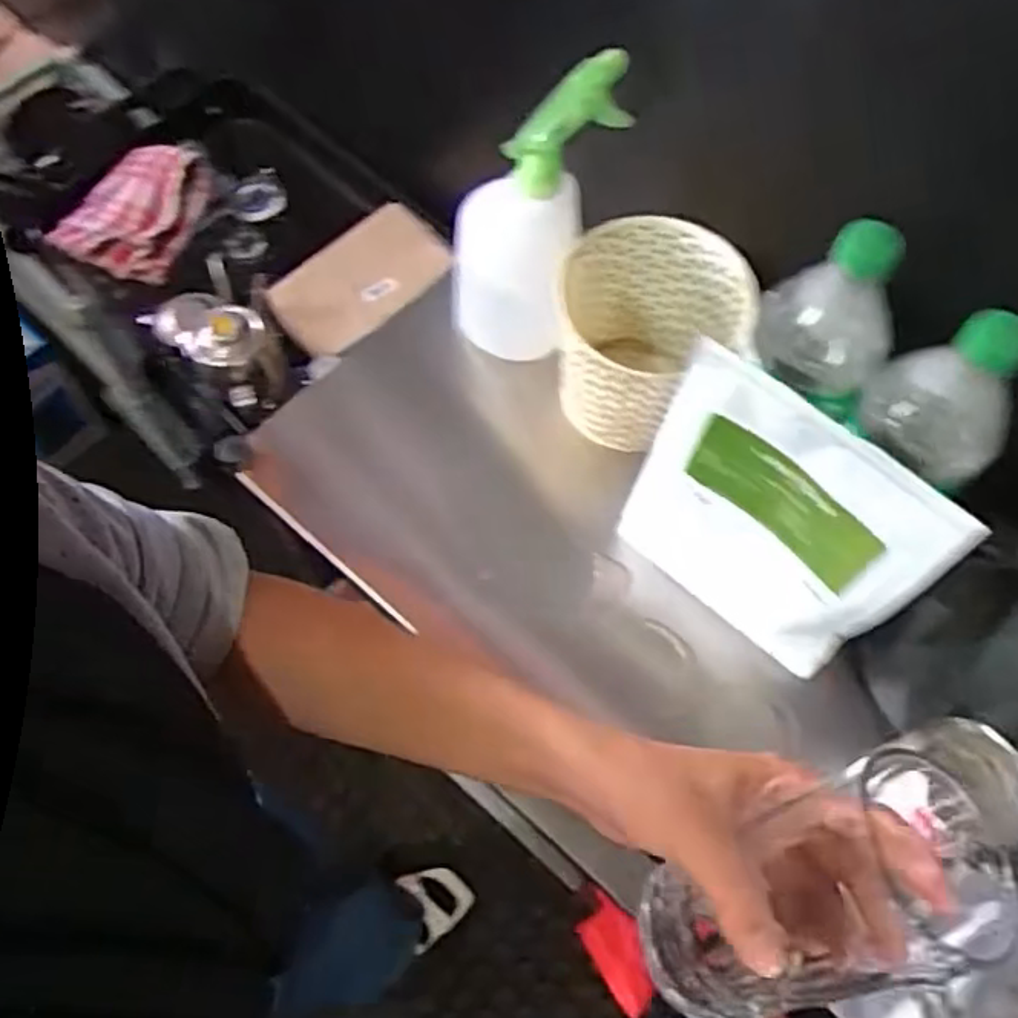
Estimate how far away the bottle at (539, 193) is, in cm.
67.5
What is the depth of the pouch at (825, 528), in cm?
58.7
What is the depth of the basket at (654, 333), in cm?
70.8
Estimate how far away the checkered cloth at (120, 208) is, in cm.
91.8
